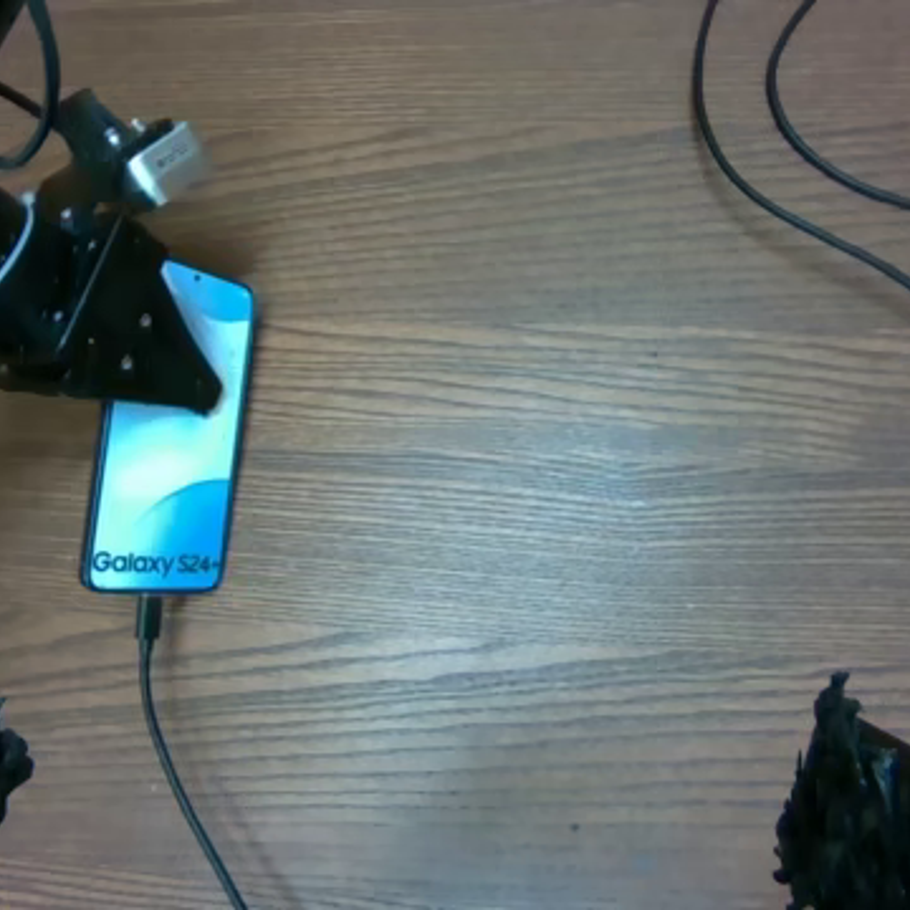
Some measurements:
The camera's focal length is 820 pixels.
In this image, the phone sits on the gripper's left.
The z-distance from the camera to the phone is forty centimetres.
